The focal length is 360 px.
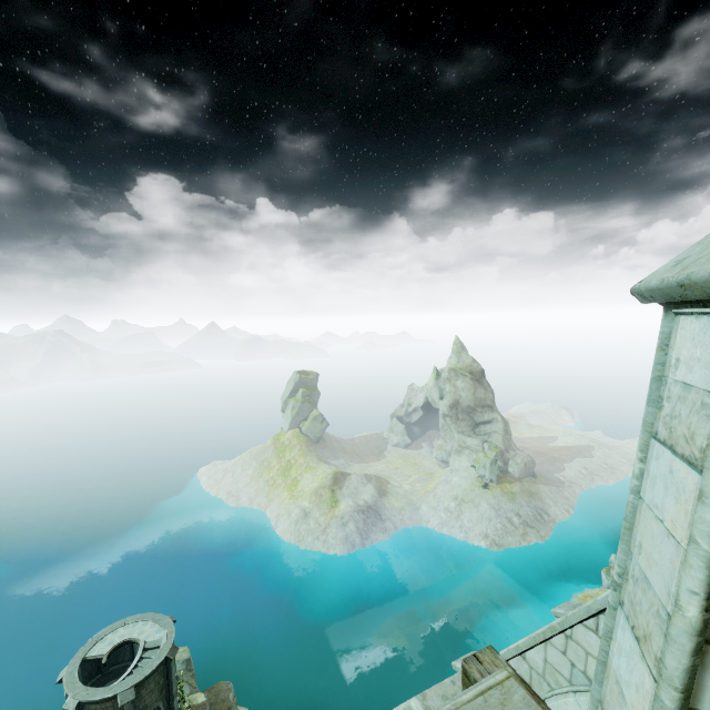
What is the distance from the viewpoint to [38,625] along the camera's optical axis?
5644 cm

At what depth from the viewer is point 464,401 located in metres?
78.9

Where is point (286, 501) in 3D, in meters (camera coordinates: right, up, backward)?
(-13.57, -29.24, -70.62)

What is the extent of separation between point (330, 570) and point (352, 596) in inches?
198

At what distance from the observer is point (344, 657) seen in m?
48.1

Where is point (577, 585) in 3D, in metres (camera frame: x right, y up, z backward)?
(32.21, -33.33, -51.41)

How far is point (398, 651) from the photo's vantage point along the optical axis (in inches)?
1923

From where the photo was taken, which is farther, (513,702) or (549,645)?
(549,645)

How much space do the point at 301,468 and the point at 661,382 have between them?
80.4m

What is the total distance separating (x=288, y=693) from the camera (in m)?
44.6

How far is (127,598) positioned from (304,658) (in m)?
34.9

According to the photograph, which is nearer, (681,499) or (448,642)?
(681,499)

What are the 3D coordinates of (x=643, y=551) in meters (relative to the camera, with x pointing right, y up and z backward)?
(1.64, -1.12, -2.02)

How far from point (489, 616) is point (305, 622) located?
85.3 feet

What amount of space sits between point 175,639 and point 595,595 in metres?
61.2

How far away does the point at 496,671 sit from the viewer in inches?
128

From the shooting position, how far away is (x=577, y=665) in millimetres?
6801

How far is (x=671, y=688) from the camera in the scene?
1608 millimetres

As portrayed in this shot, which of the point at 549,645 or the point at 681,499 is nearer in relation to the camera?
the point at 681,499

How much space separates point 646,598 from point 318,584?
211 ft

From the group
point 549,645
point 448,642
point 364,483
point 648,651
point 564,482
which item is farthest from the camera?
point 564,482

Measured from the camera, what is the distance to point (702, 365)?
169 cm

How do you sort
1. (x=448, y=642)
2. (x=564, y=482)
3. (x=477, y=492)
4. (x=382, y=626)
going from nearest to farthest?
(x=448, y=642)
(x=382, y=626)
(x=477, y=492)
(x=564, y=482)
